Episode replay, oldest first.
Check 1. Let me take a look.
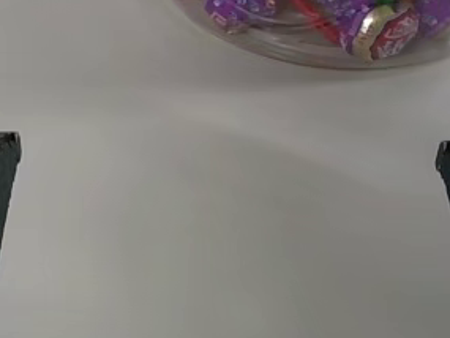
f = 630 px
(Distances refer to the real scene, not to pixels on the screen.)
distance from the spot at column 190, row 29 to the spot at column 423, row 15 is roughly 0.07 metres
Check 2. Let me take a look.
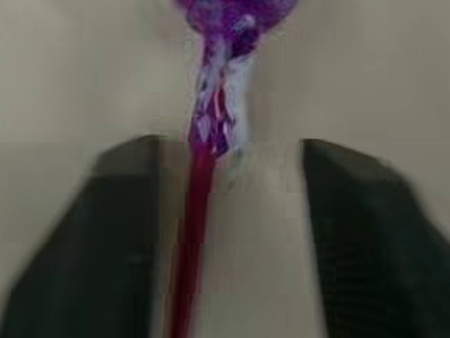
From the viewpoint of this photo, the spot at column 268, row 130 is 0.12 metres away.
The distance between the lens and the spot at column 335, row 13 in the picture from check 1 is 0.17 metres.
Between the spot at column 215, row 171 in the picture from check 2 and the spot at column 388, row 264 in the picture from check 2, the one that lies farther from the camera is the spot at column 215, row 171 in the picture from check 2.
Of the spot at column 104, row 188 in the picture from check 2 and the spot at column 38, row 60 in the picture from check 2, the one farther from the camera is the spot at column 38, row 60 in the picture from check 2.
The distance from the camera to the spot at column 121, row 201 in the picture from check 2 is 0.08 metres.
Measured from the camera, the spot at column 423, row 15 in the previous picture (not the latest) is 0.18 metres away.
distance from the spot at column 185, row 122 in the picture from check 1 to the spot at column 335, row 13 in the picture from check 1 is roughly 0.05 metres
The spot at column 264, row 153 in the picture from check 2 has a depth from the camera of 0.11 metres.
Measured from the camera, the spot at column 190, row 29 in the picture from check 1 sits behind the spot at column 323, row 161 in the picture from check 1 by 0.04 metres.
